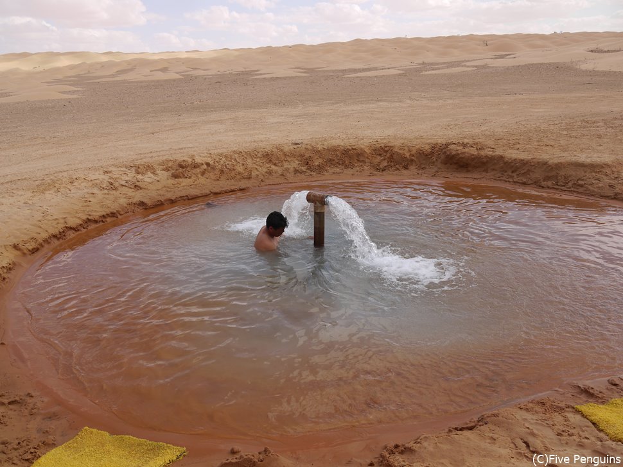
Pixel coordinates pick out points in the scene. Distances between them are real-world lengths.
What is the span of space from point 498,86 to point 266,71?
16.8m

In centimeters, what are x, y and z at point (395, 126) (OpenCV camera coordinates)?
(199, -252, 1185)

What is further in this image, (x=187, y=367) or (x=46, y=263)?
(x=46, y=263)

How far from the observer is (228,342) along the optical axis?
459cm

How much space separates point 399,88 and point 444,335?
649 inches

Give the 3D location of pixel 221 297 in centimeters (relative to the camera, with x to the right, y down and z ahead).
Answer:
(-98, 69, 545)

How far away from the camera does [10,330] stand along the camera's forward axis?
4891mm

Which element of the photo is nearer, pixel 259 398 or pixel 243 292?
pixel 259 398

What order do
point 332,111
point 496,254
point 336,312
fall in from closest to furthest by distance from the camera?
point 336,312 → point 496,254 → point 332,111

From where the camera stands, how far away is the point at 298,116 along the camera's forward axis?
14164 millimetres

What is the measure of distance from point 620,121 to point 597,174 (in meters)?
3.43

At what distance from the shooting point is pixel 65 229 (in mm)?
7164

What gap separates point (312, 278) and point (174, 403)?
94.0 inches

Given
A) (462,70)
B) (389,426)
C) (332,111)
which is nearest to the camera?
(389,426)

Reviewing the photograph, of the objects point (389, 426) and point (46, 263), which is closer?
point (389, 426)

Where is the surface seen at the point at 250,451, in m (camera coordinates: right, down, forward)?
(-0.39, 1.41, 3.25)

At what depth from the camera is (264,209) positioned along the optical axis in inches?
319

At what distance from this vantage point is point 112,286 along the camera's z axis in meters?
5.73

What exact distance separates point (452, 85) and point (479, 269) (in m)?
15.2

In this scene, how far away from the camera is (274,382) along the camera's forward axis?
13.1ft

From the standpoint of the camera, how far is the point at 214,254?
256 inches

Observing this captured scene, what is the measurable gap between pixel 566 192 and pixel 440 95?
9.55 metres

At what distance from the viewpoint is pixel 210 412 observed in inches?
145
